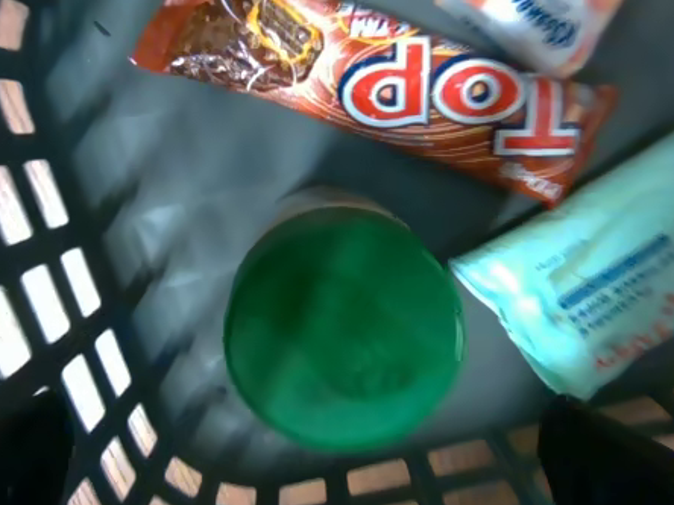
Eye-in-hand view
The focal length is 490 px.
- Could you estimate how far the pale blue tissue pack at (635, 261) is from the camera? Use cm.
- About 19.9 centimetres
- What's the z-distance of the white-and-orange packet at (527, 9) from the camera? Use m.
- About 0.174 metres
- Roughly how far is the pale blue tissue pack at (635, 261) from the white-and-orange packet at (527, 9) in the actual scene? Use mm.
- About 104 millimetres
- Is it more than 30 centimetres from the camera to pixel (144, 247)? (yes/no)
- No
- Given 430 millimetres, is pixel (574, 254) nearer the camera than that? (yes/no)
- Yes
